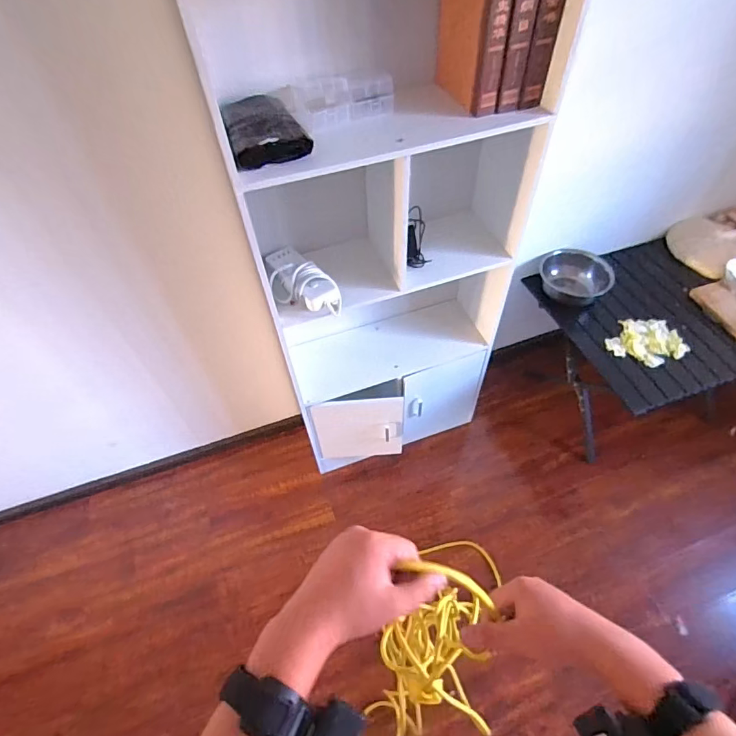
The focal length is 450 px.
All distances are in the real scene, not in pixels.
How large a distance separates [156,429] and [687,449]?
1889 mm

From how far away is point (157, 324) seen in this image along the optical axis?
1303 millimetres

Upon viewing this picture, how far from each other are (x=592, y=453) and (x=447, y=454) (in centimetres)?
50.7

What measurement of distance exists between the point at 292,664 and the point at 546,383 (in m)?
1.526

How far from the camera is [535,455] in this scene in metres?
1.637

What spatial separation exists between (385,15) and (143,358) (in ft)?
3.537

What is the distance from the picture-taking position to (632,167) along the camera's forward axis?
5.513 feet

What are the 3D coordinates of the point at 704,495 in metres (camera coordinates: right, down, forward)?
(1.171, 0.444, 1.567)

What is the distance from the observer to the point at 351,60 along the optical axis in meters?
0.858

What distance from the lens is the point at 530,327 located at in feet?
5.008

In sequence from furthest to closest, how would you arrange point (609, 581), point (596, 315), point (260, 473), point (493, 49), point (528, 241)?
point (528, 241)
point (260, 473)
point (596, 315)
point (609, 581)
point (493, 49)

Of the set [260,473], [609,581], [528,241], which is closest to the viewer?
[609,581]

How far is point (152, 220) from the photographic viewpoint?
1.119 metres

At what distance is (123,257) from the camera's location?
1.132m

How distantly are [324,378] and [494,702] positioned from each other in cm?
97.7

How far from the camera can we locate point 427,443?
1671 millimetres

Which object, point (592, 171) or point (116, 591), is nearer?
point (116, 591)

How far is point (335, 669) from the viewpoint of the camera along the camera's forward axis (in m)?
1.208

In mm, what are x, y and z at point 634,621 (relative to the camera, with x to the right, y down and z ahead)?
(742, 704, 1252)

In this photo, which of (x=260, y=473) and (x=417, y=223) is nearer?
(x=417, y=223)

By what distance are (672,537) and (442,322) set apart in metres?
1.033

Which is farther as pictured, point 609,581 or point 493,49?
point 609,581

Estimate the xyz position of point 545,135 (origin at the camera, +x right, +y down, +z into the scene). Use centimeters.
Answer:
(34.3, -45.0, 87.2)
